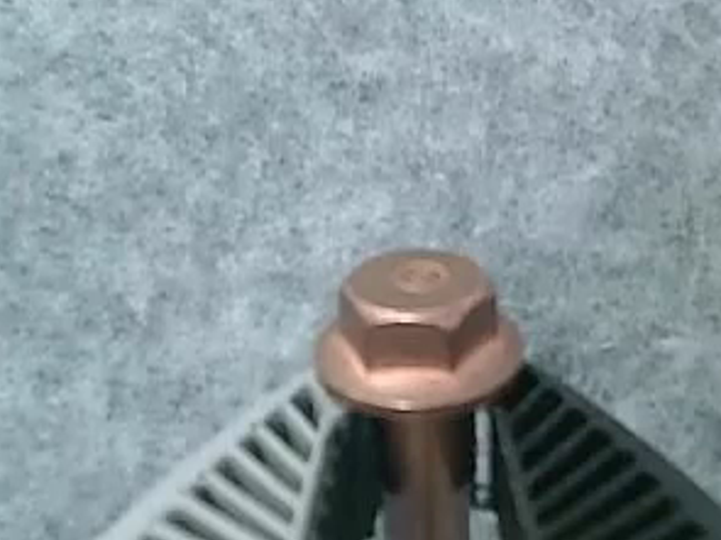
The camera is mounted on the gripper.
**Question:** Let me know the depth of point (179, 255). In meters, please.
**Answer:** Looks like 0.165 m.

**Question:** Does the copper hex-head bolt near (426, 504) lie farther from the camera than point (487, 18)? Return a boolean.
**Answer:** false

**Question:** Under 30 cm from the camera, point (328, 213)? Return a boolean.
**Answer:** true

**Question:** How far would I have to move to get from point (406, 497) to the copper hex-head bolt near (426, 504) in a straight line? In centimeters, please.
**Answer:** Looks like 0.2 cm.

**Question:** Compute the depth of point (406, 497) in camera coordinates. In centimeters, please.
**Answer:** Close to 11.8 cm.

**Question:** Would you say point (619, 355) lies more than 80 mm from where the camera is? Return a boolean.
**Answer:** true

